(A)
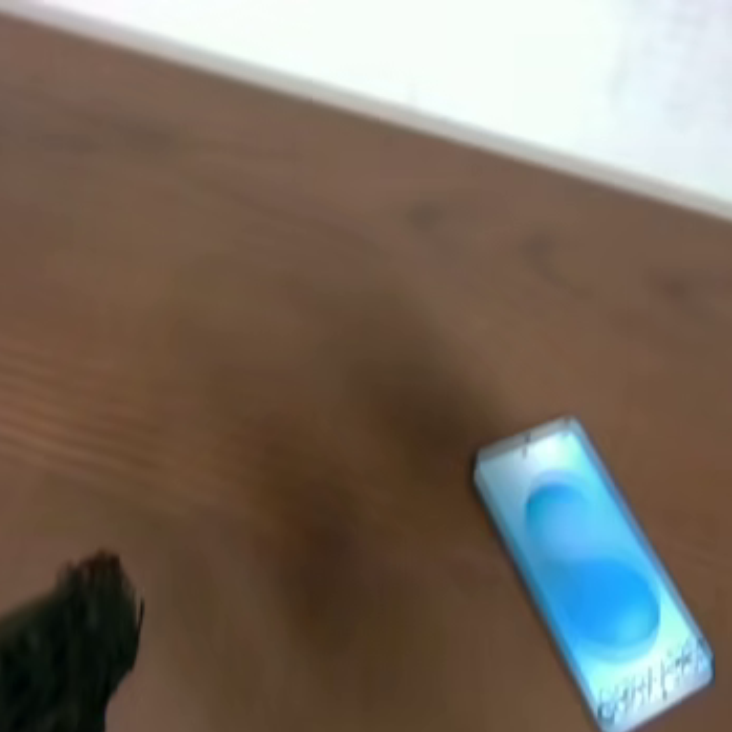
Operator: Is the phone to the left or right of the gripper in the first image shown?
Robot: Right.
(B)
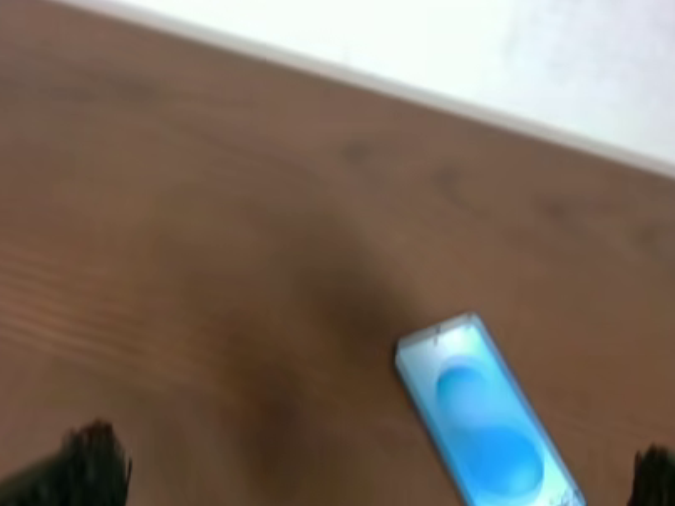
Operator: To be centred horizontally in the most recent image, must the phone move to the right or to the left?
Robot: Left.
